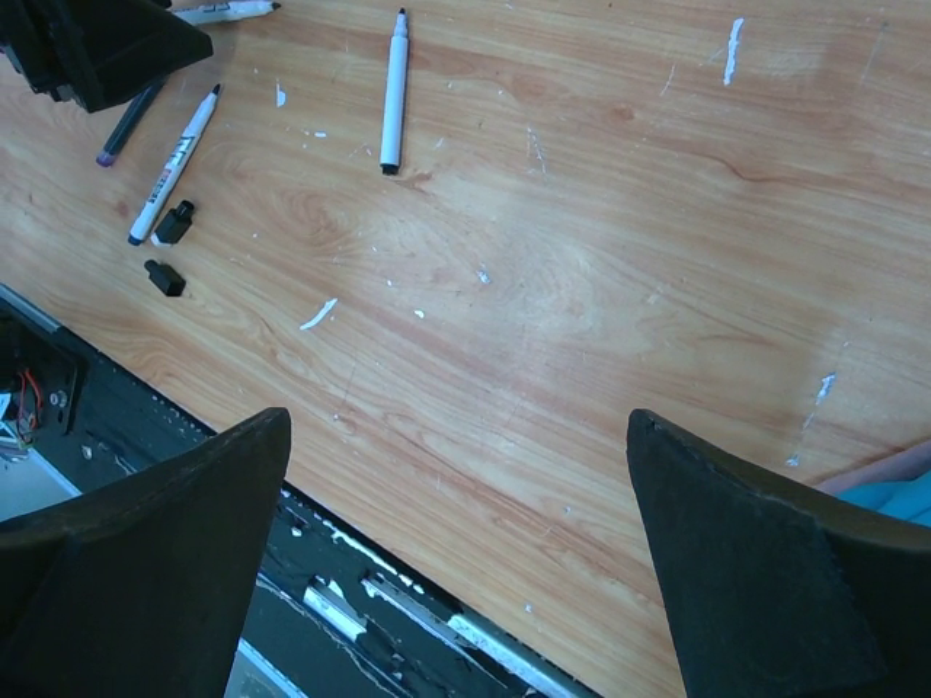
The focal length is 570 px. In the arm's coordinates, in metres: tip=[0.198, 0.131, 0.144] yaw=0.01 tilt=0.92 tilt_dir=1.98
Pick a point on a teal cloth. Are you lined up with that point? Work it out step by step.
Teal cloth: pixel (899, 500)
Spot straight below the gripper: (576, 374)
Error right in the image ≈ 0.121 m
Error up in the image ≈ -0.034 m
Image right, in the arm's axes = (cos(yaw), sin(yaw)) = (cos(0.01), sin(0.01)) = (1.000, 0.010)
Image up, in the arm's axes = (-sin(yaw), cos(yaw)) = (-0.010, 1.000)
Move = error right × image right + error up × image up = 0.121 × (1.000, 0.010) + (-0.034) × (-0.010, 1.000) = (0.121, -0.033) m
Goal = tip + move = (0.198, 0.131) + (0.121, -0.033) = (0.319, 0.098) m
Length of the move = √(0.121² + (-0.033)²) = 0.125 m
Lined up (within 0.02 m)? 0.125 ≥ 0.02, so no
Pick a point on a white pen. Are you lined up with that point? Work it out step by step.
White pen: pixel (192, 134)
Spot straight below the gripper: (576, 374)
Error right in the image ≈ -0.261 m
Error up in the image ≈ 0.150 m
Image right, in the arm's axes = (cos(yaw), sin(yaw)) = (cos(0.01), sin(0.01)) = (1.000, 0.010)
Image up, in the arm's axes = (-sin(yaw), cos(yaw)) = (-0.010, 1.000)
Move = error right × image right + error up × image up = -0.261 × (1.000, 0.010) + 0.150 × (-0.010, 1.000) = (-0.263, 0.147) m
Goal = tip + move = (0.198, 0.131) + (-0.263, 0.147) = (-0.065, 0.278) m
Length of the move = √((-0.263)² + 0.147²) = 0.301 m
Lined up (within 0.02 m)? 0.301 ≥ 0.02, so no
